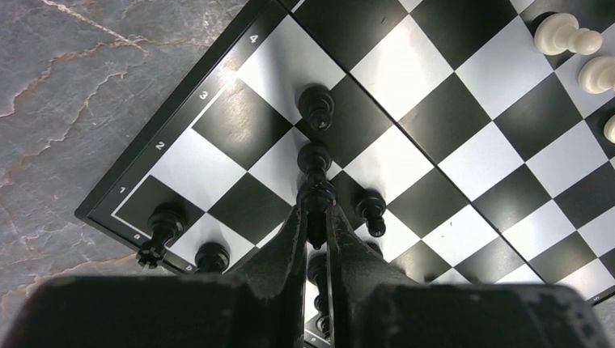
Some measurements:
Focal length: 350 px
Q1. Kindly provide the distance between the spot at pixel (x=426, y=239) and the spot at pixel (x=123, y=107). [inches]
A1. approx. 6.5 in

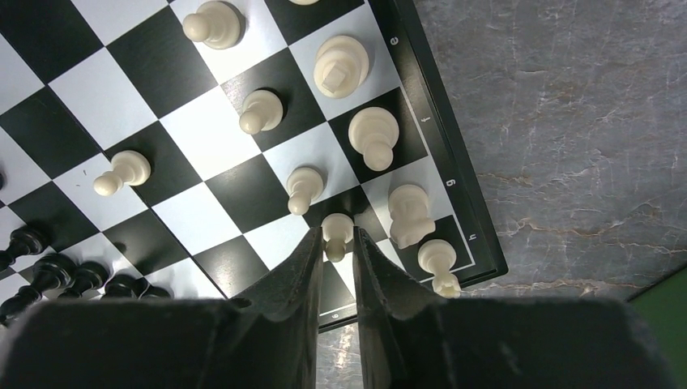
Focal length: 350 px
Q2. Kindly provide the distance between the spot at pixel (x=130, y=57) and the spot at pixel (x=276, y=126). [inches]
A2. approx. 2.4 in

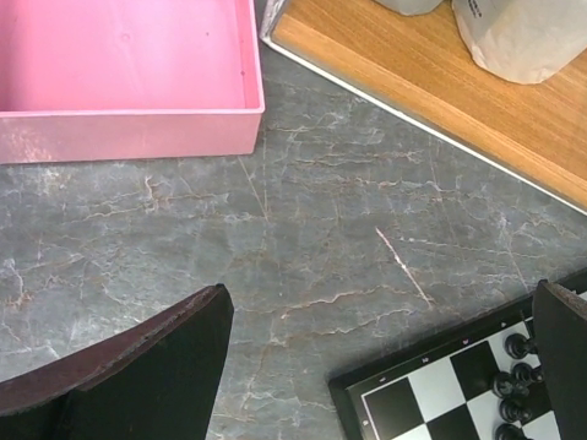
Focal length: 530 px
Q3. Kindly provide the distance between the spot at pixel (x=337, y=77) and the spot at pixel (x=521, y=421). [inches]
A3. approx. 10.7 in

